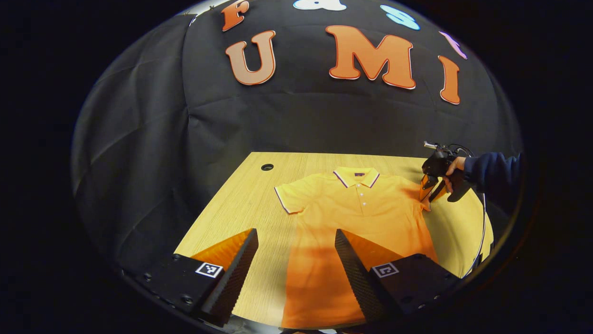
Q1. How far is the desk at x=239, y=208 from me, looking through this camera, in millimeters?
A1. 442 mm

Q2. Which is nearest the camera out of the point at x=228, y=89 and the point at x=296, y=275?
A2. the point at x=296, y=275

Q3. Roughly how far is the point at x=175, y=125 from the desk at x=239, y=208 in the actual scene, in millimeters?
A3. 600 mm

Q4. Is distance camera to the point at x=300, y=183 smaller than 920 mm?
A4. yes

